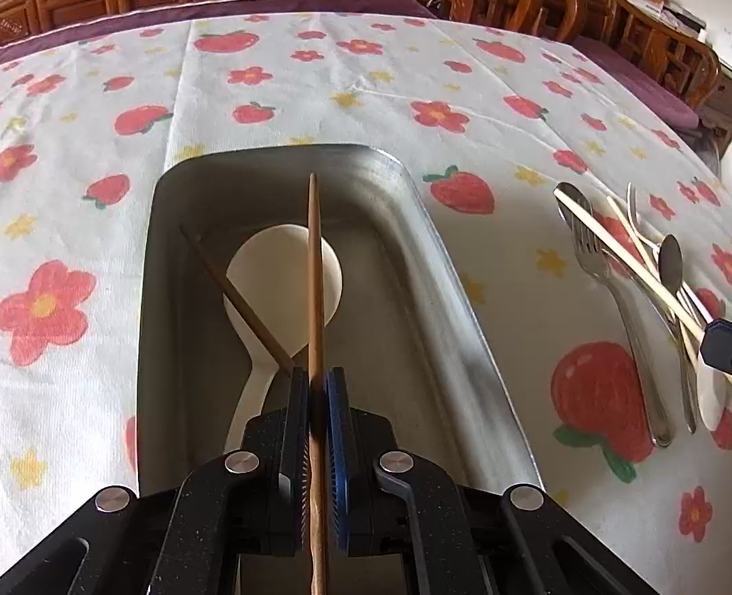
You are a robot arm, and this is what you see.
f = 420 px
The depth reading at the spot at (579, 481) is 0.172 m.
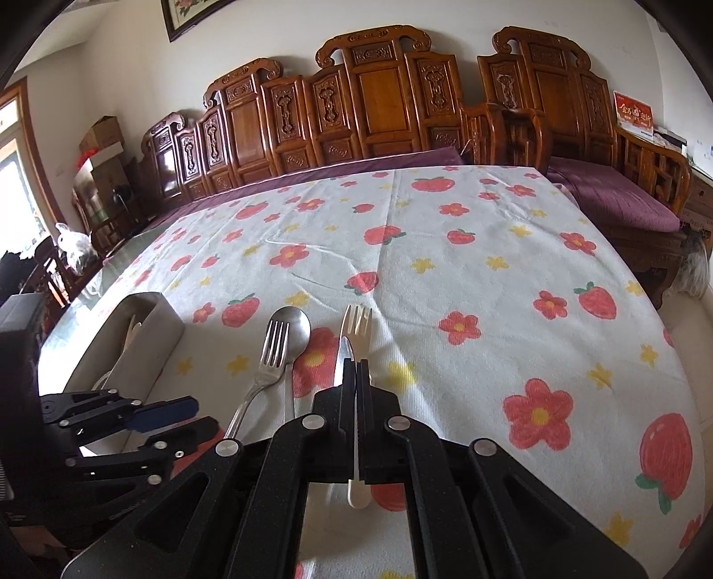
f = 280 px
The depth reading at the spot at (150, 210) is 1.524 m.
